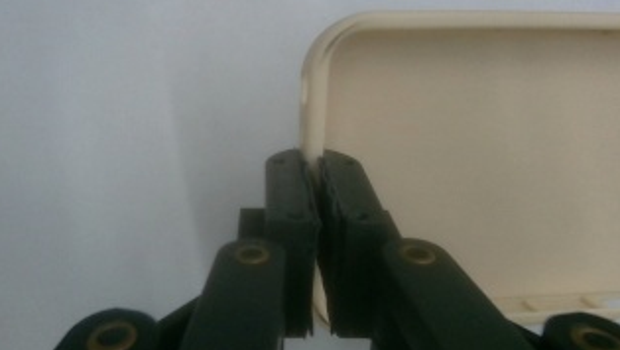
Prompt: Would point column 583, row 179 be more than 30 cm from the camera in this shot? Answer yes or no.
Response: no

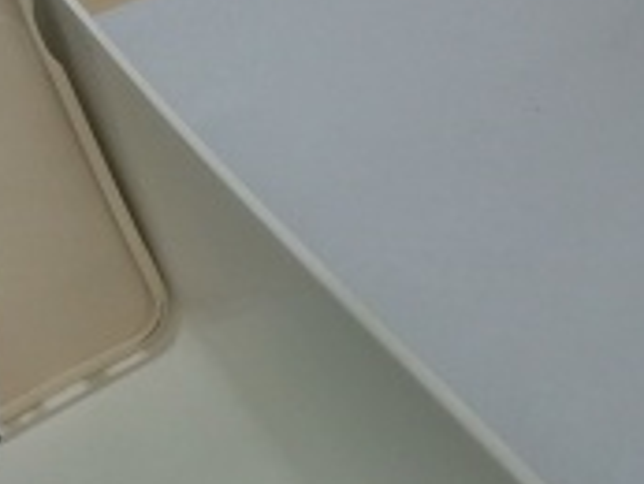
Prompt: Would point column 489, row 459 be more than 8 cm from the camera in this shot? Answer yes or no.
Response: yes

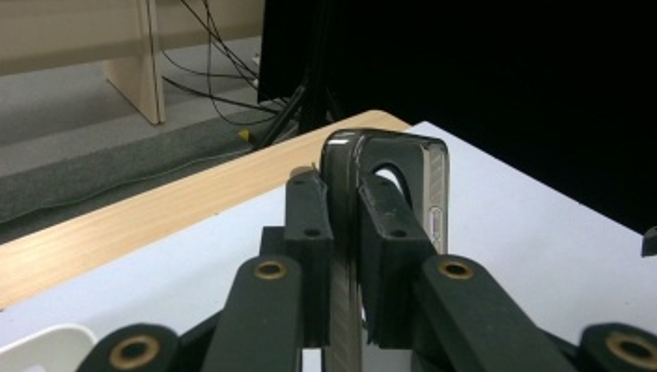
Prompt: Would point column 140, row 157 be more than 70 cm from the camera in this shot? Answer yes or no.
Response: yes

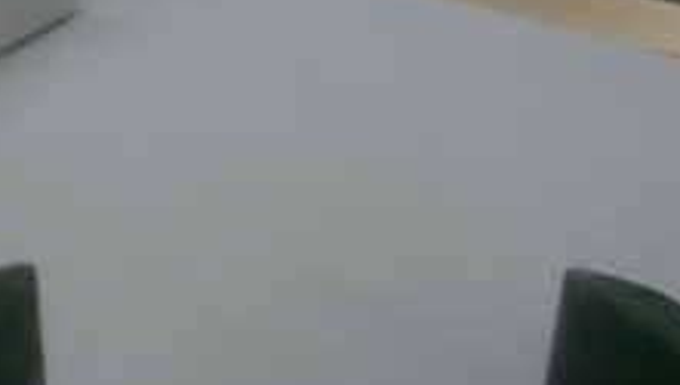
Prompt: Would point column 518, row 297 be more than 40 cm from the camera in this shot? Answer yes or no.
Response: no

